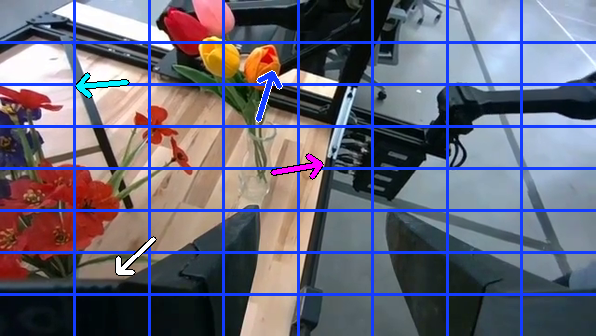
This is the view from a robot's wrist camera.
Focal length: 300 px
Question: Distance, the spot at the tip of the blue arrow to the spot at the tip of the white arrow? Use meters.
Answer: That's roughly 0.353 m.

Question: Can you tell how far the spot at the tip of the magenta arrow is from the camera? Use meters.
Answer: It's roughly 0.626 m from the lens.

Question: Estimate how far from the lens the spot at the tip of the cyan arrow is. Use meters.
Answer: The spot at the tip of the cyan arrow sits about 0.398 m away.

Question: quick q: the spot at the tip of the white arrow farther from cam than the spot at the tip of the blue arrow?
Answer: yep

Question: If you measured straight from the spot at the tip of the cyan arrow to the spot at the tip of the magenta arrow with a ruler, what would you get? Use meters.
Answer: The distance is about 0.420 m.

